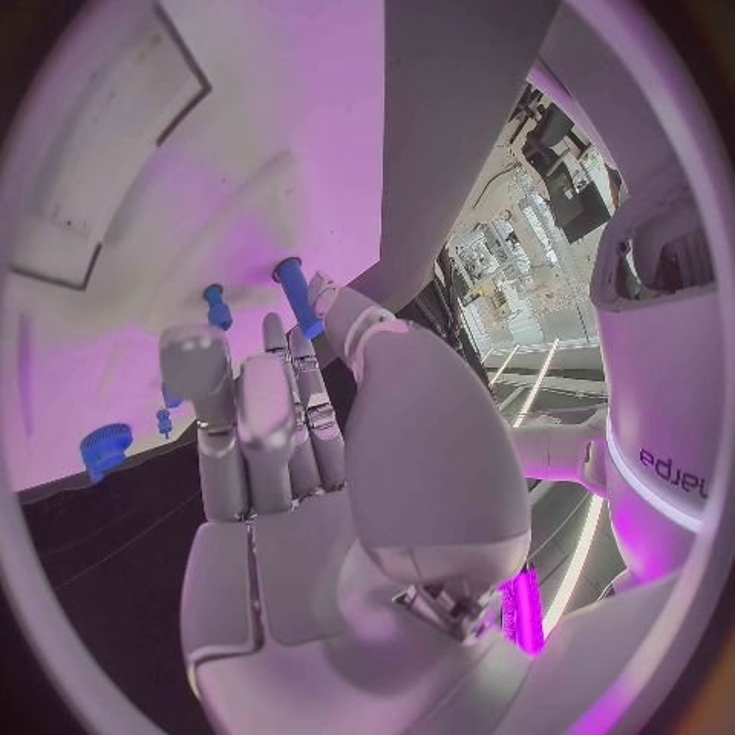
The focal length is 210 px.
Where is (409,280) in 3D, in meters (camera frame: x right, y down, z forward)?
(0.102, -0.142, 0.411)

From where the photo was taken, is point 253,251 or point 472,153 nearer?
point 253,251

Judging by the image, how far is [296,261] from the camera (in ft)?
0.429

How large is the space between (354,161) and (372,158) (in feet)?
0.044

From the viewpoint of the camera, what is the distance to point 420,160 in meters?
0.121

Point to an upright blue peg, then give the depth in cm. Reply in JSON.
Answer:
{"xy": [299, 294], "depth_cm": 12.3}

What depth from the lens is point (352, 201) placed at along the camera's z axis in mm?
124

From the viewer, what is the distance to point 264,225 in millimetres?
94

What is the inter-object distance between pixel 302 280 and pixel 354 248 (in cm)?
7.3

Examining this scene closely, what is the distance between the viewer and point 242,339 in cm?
16.9

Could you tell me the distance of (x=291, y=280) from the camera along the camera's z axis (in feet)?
0.407

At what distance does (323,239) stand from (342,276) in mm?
67

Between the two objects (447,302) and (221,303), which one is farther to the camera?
(447,302)

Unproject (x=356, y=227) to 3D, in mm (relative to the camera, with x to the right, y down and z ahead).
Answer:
(-4, -88, 151)

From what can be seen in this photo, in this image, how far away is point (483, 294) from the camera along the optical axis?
9.284 ft

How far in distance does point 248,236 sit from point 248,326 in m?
0.084

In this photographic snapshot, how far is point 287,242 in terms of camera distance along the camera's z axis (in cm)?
11.7

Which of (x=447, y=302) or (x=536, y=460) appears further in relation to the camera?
(x=447, y=302)
